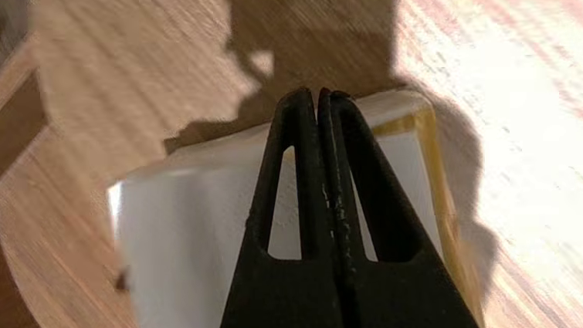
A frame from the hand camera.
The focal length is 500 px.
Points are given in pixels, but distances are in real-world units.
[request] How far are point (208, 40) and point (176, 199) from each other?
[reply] 7.5 cm
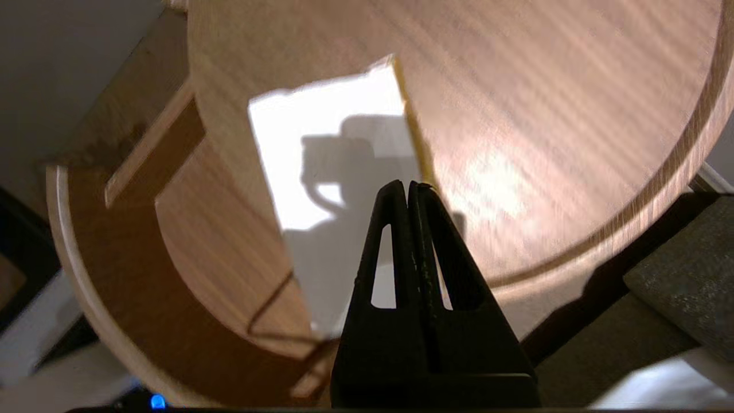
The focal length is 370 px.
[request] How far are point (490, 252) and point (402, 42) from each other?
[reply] 16.2 cm
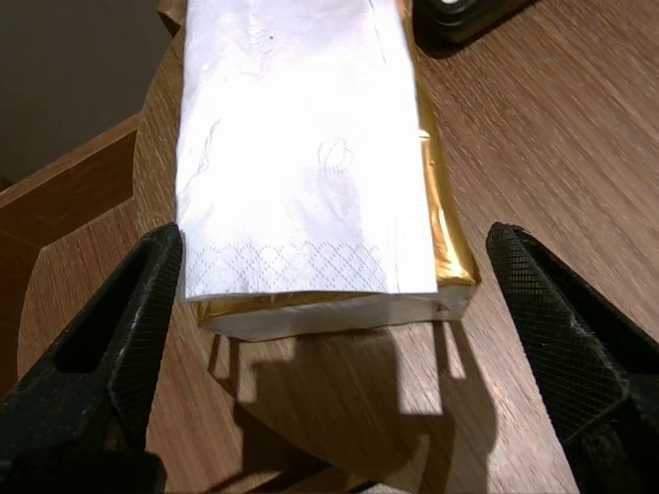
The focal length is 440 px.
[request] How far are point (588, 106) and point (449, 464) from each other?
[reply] 18.0 cm
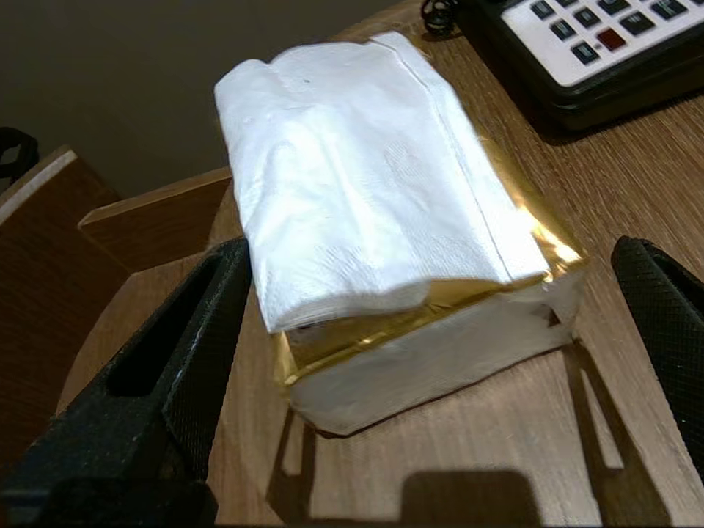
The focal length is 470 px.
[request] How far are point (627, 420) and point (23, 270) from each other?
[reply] 37.1 cm
